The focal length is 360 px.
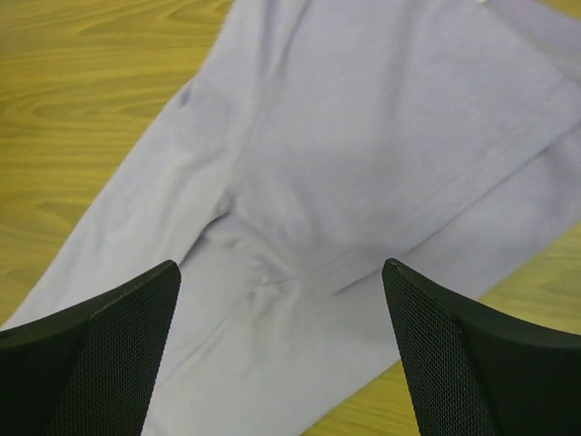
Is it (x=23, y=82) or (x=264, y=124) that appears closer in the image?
(x=264, y=124)

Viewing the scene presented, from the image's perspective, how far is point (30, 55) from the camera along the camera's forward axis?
13.58 inches

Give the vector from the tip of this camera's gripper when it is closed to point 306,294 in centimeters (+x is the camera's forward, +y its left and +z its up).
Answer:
(10.8, -1.6, -3.4)

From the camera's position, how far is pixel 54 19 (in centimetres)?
33.1

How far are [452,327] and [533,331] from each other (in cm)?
1.7

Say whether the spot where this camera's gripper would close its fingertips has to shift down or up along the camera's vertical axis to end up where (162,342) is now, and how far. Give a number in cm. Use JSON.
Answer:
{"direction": "down", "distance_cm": 2.6}

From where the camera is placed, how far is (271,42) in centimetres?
25.6

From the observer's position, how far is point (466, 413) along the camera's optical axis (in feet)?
0.256

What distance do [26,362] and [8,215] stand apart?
39.3 cm

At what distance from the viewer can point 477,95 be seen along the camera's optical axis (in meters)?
0.212

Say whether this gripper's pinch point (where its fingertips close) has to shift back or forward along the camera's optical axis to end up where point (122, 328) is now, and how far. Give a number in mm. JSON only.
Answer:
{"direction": "back", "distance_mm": 49}

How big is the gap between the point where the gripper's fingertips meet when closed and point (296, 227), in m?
0.109

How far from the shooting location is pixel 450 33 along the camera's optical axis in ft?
0.706

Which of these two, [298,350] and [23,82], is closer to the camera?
[298,350]

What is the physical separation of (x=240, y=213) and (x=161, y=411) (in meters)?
0.191

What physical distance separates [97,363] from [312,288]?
178 mm

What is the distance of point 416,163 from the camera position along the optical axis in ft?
0.742

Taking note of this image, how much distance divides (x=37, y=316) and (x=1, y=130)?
0.196 m

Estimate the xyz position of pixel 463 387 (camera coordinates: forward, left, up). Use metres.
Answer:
(0.079, -0.038, -0.038)

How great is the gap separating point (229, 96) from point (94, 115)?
0.458 feet

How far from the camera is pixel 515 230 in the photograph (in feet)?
0.684

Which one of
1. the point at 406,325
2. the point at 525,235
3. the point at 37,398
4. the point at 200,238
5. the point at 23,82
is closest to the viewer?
the point at 37,398

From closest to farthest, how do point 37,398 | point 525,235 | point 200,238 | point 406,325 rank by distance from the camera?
point 37,398 → point 406,325 → point 525,235 → point 200,238

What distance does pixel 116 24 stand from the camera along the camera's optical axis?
0.305 metres

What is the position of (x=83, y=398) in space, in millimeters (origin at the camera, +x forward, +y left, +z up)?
(82, 49, -42)

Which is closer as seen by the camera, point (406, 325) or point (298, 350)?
point (406, 325)

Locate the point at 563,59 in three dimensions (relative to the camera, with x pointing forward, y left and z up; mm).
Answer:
(196, -151, 89)
